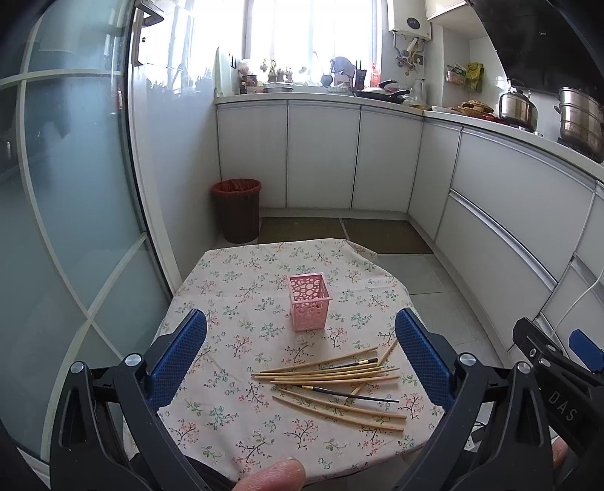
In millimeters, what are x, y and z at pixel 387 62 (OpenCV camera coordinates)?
(679, -1462, 1318)

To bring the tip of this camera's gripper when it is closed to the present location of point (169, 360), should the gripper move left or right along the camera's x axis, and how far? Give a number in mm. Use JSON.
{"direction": "left", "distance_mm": 52}

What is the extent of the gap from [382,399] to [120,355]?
485 mm

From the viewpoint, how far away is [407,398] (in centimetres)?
33.2

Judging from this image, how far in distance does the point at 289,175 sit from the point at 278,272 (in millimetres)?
837

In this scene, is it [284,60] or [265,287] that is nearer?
[265,287]

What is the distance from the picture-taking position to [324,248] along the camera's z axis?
72.8cm

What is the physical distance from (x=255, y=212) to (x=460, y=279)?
1.10 m

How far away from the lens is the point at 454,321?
0.79 m

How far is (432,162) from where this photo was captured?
1096mm

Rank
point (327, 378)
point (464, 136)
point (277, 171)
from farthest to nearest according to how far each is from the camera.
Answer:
point (277, 171)
point (464, 136)
point (327, 378)

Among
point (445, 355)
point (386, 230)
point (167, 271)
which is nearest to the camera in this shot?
point (445, 355)

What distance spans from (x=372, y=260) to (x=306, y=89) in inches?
55.70

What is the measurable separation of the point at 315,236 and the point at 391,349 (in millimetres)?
934

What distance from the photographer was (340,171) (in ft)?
4.30

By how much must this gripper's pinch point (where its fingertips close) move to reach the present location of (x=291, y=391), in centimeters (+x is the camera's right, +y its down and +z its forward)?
(-1.9, 22.3, 22.9)

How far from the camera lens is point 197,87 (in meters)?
0.79

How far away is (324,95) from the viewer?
1054 millimetres

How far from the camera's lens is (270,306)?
21.12 inches

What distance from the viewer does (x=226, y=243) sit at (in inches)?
48.64

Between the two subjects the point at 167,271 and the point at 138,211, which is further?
the point at 167,271

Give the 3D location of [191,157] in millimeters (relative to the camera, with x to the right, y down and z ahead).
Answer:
(-478, -385, 874)

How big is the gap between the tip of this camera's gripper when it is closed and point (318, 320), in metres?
0.36

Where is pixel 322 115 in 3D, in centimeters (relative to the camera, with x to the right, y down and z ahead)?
(10.9, -71.6, 112.1)

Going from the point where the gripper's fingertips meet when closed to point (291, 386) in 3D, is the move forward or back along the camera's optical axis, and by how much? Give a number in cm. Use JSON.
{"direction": "forward", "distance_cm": 23.6}

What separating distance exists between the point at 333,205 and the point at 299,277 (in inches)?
40.78

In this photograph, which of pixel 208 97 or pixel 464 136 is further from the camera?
pixel 208 97
